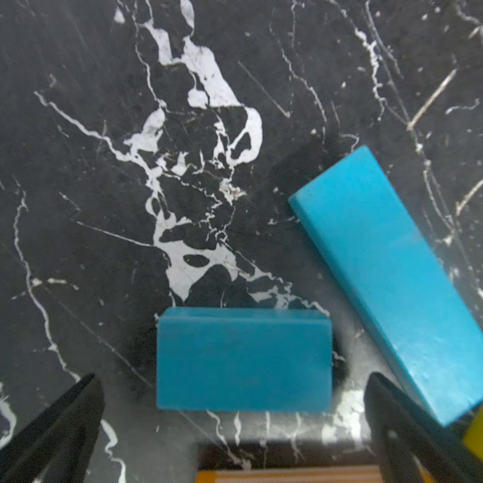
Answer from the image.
fingertip distance (the short teal block at (x=244, y=359)) (inches) ... 0.5
tool tip to the long teal block at (x=397, y=280) along axis (inches) ... 0.4
lateral correction for the long teal block at (x=397, y=280) ... right
